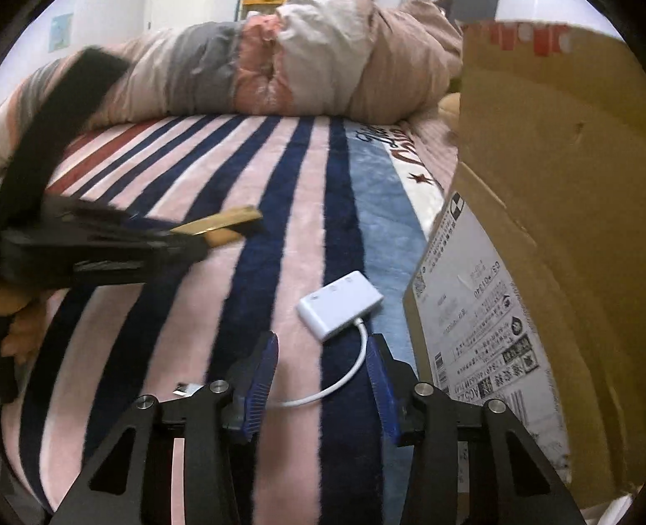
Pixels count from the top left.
what depth is pixel (343, 467) at
(Unit: centimeters) A rough figure will do. Say it as you would aloud.
nine centimetres

From the camera, how far is pixel (461, 159), in centimeters? A rough figure will do. Say it as you would aloud.
nine centimetres

If I'm looking through this camera, how far away is pixel (439, 462), in centimeters? A rough figure will do. Say it as you would aloud.
four centimetres

Length of the straight line joining pixel (444, 228) and pixel (461, 159), in centimeters? A rough figure will do. Say it as you would aloud.
three centimetres

